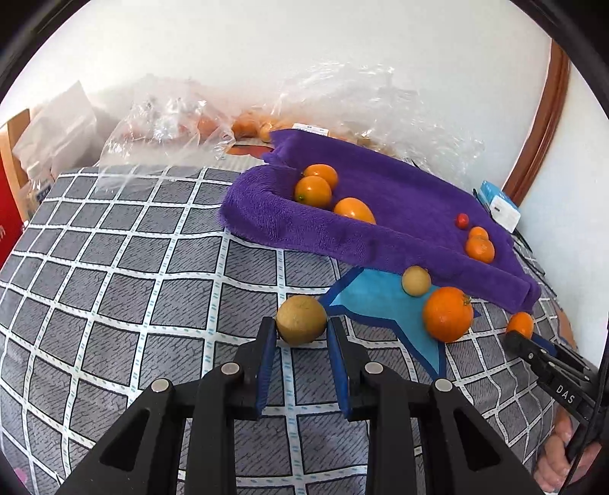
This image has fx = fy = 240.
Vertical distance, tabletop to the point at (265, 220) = 2 cm
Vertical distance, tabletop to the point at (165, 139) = 3 cm
